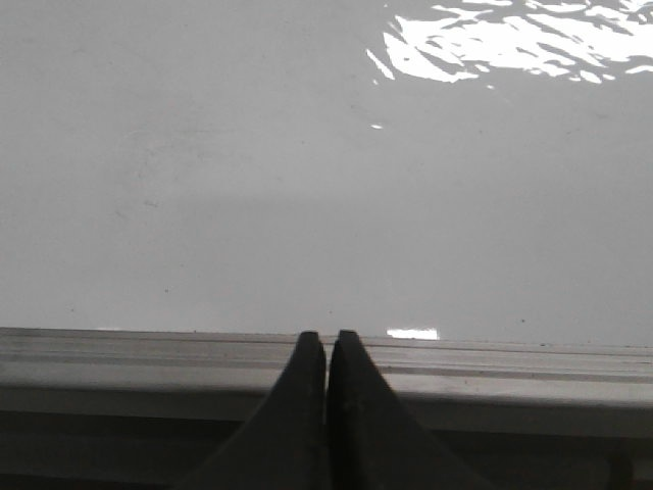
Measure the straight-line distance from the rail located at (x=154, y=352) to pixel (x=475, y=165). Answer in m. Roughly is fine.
0.13
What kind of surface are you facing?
It is a smooth, pale grey-white surface with a metallic-looking strip along its near edge.
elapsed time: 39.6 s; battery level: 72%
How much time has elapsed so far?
The elapsed time is 39.6 seconds.
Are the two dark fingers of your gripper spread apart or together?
together, nearly closed
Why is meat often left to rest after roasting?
Resting lets the juices settle back through the meat, so less is lost when it is carved.
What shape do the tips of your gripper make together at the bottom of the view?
a tapering wedge with a blunt tip
